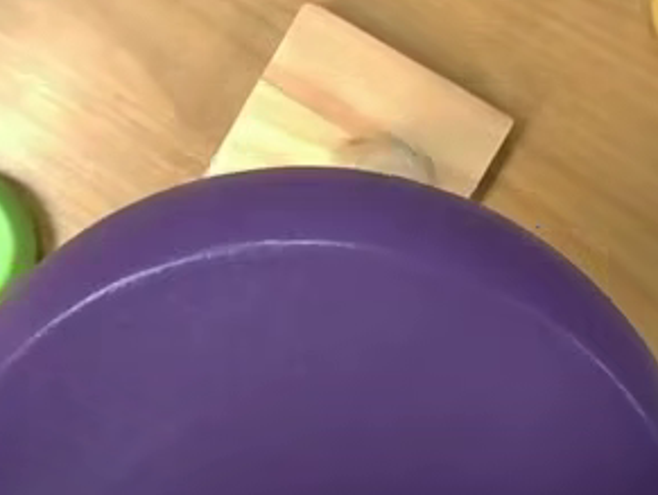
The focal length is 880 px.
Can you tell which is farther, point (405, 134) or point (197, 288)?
point (405, 134)

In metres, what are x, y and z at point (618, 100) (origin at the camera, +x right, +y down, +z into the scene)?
(0.106, -0.054, 0.323)

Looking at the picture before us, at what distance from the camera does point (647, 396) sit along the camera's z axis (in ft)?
0.27

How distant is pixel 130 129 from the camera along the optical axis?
0.32 metres

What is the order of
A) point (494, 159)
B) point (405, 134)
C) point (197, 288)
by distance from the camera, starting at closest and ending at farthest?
point (197, 288), point (405, 134), point (494, 159)

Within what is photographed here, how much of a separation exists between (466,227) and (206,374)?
2.7 centimetres

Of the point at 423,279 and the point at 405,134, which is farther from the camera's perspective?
the point at 405,134

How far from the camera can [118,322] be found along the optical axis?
2.99 inches

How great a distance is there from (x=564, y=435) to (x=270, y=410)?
26 millimetres

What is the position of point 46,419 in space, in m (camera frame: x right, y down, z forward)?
(-0.025, 0.015, 0.078)

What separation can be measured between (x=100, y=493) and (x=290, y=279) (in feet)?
0.09

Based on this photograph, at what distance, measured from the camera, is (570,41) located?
0.32 meters

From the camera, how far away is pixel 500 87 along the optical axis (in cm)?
32.2

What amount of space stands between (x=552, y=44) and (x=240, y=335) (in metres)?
0.27

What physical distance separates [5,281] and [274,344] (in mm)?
257

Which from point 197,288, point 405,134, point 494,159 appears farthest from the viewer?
point 494,159

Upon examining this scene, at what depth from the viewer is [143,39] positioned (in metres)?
0.32

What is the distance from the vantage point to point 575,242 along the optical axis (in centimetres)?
33.0

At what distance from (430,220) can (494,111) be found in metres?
0.23

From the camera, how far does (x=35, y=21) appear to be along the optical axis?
1.041 ft

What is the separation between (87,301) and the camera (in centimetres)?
7.6

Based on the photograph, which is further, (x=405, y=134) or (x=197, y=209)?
(x=405, y=134)

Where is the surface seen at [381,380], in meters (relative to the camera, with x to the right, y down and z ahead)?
(0.005, 0.012, 0.078)
